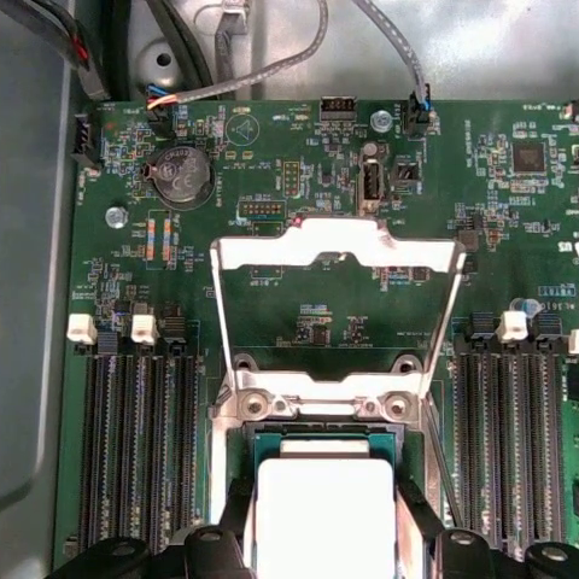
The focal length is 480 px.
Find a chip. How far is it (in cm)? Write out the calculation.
Position in the image: (527, 151)
Opposite edges: (528, 141), (528, 173)
Size in the image = 173 − 141 = 32 px
Actual size ≈ 1.1 cm
Depth = focal length × actual size ÷ size in the image = 480 × 1.1 ÷ 32 = 16.5 cm
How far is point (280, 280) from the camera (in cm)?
16.7
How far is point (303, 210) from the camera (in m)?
0.17
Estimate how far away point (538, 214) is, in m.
0.17
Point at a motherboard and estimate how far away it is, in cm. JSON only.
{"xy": [557, 422], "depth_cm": 15.3}
